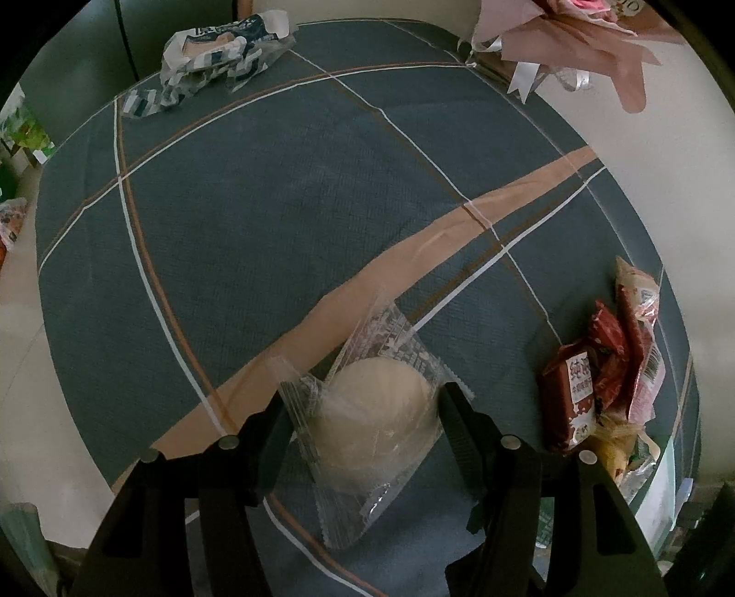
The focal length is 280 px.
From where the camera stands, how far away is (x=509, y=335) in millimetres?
169

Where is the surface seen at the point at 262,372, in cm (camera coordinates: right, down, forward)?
(-5.3, 3.0, 13.6)

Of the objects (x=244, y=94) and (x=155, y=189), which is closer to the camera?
(x=155, y=189)

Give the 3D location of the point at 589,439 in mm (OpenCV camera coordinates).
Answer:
(160, 90, 140)

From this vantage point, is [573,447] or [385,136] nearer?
[573,447]

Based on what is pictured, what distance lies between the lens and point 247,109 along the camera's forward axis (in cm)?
17.8

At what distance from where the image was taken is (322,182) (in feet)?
0.557

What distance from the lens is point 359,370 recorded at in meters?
0.113

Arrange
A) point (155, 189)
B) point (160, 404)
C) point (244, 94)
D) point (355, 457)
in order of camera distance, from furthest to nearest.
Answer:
point (244, 94)
point (155, 189)
point (160, 404)
point (355, 457)

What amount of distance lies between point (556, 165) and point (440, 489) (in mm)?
345

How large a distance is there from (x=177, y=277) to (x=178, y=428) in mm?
86

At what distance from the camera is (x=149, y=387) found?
120mm

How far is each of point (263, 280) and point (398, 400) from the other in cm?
9.6

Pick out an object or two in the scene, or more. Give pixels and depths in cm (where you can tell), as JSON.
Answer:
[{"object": "clear wrapper", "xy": [377, 418]}, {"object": "crumpled blue-white empty wrapper", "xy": [220, 60]}, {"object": "blue-grey tablecloth", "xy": [257, 239], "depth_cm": 15.2}, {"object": "pink ribbon bouquet", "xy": [573, 41]}]

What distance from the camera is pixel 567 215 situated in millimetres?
218

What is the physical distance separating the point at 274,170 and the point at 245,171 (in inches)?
0.80

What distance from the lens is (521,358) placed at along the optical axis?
0.547 ft

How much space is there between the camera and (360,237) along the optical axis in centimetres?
16.4
